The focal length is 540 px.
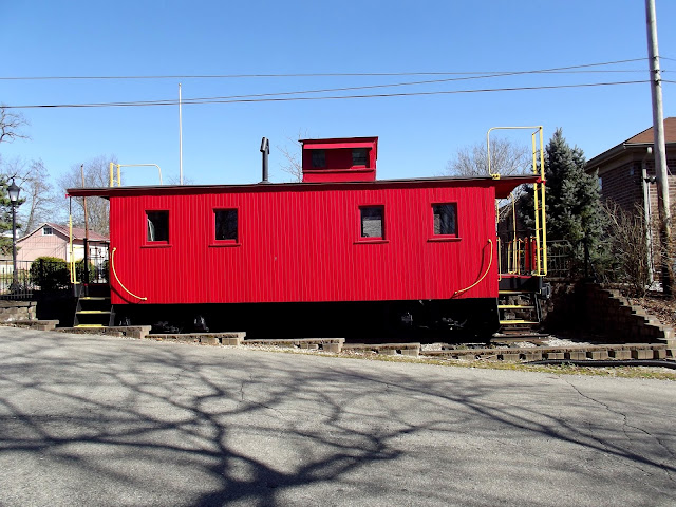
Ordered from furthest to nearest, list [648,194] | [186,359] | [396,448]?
[648,194], [186,359], [396,448]

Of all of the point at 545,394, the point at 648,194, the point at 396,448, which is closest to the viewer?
the point at 396,448

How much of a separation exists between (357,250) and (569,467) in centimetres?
748

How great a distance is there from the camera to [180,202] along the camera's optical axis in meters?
11.3

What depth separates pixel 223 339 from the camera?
1026 centimetres

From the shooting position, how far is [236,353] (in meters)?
8.84

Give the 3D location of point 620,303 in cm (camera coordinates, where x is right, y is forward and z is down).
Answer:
(636, 1210, 113)

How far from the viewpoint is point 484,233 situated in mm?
11164

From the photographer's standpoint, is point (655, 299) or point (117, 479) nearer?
point (117, 479)

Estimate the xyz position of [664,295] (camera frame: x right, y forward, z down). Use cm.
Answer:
(752, 1237, 96)

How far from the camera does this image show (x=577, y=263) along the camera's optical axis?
1528 cm

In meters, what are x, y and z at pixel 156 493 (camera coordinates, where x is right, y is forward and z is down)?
(-1.14, 3.39, 1.52)

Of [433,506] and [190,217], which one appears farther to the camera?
[190,217]

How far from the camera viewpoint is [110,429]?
14.9 feet

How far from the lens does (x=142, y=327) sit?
1048 centimetres

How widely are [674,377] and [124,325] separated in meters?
10.3

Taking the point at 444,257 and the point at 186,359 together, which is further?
the point at 444,257

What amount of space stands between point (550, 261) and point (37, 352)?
43.0 feet

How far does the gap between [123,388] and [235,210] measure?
6.00 meters

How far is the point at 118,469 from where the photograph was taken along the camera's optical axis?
3725 mm

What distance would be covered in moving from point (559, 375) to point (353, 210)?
515cm

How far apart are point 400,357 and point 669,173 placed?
1564 centimetres

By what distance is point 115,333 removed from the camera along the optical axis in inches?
418
